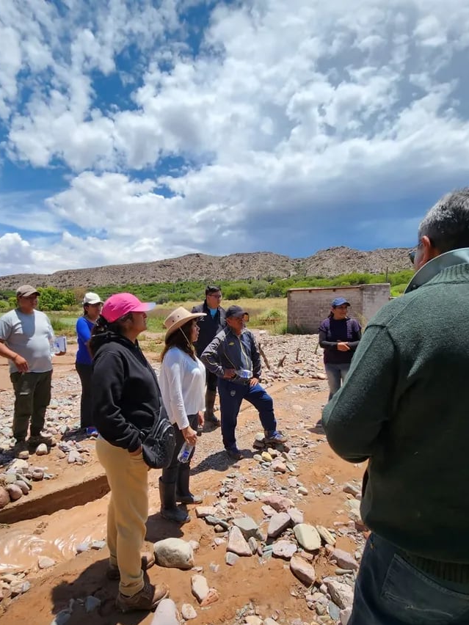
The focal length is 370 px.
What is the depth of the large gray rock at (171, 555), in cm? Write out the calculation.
Edge pixels: (153, 553), (194, 553)
Actual span ≈ 32.8 cm
Span in pixels = 194 - 153 = 41 px
Depth = focal length * actual span / span in pixels = 370 * 32.8 / 41 = 296.0 cm
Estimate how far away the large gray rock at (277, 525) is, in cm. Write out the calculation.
Edge pixels: (266, 536), (290, 516)
Actual span ≈ 27.5 cm
Span in pixels = sqrt((290 - 266)^2 + (536 - 516)^2) = 31 px
Depth = focal length * actual span / span in pixels = 370 * 27.5 / 31 = 328.2 cm
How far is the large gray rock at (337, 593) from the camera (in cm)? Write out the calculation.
Edge pixels: (323, 578), (351, 606)
Actual span ≈ 28.3 cm
Span in pixels = sqrt((351 - 323)^2 + (606 - 578)^2) = 40 px
Depth = focal length * actual span / span in pixels = 370 * 28.3 / 40 = 261.8 cm
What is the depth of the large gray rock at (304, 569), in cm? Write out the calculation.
Edge pixels: (290, 558), (315, 581)
Actual span ≈ 25.6 cm
Span in pixels = sqrt((315 - 290)^2 + (581 - 558)^2) = 34 px
Depth = focal length * actual span / span in pixels = 370 * 25.6 / 34 = 278.6 cm
